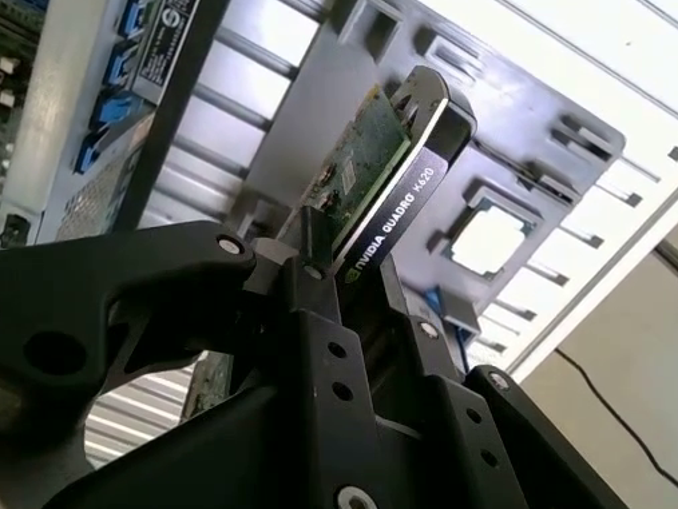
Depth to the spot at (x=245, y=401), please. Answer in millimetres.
80 millimetres

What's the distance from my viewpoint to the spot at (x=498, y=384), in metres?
0.112 metres

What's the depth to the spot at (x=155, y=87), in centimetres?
32.8 centimetres

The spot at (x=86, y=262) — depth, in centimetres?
8.2 centimetres

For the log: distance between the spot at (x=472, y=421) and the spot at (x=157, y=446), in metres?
0.054 metres

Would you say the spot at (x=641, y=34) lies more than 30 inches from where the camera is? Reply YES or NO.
NO

